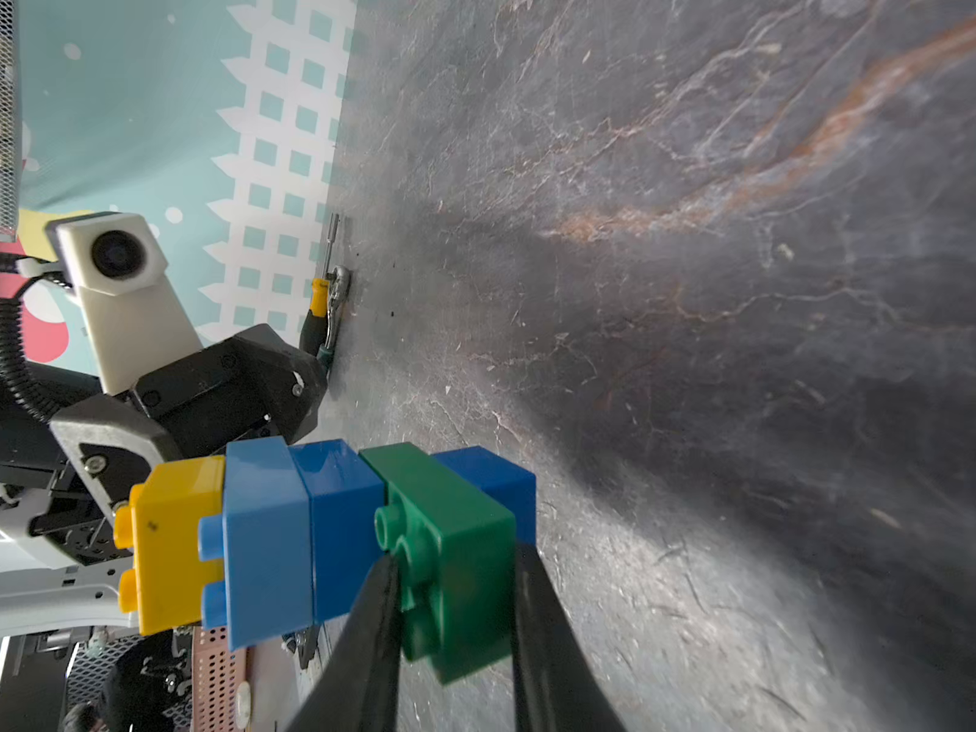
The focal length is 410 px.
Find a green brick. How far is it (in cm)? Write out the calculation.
Pixel: (446, 529)
Edge pixels: (399, 568), (514, 545)
Size in the image = sqrt((514 - 399)^2 + (568 - 545)^2) = 117 px
Actual size ≈ 2.4 cm
Depth = focal length * actual size / size in the image = 410 * 2.4 / 117 = 8.4 cm
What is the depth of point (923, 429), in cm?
7.7
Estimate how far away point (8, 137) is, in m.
0.51
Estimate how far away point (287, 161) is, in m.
0.62
